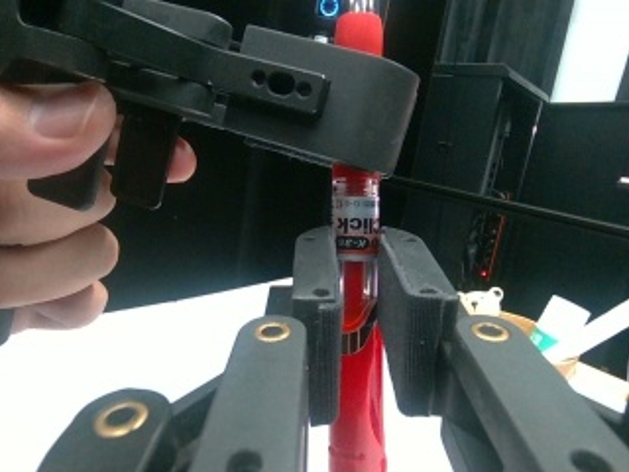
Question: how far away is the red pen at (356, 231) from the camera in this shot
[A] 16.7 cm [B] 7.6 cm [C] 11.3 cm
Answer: C

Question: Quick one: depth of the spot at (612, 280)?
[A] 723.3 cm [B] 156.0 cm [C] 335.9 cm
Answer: B

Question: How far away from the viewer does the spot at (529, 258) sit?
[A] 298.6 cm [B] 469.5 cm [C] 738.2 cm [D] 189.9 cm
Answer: D

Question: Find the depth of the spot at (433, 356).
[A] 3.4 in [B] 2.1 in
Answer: A

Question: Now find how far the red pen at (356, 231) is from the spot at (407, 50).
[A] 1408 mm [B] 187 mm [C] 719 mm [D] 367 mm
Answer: A

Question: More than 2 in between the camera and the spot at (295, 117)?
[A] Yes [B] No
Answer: A

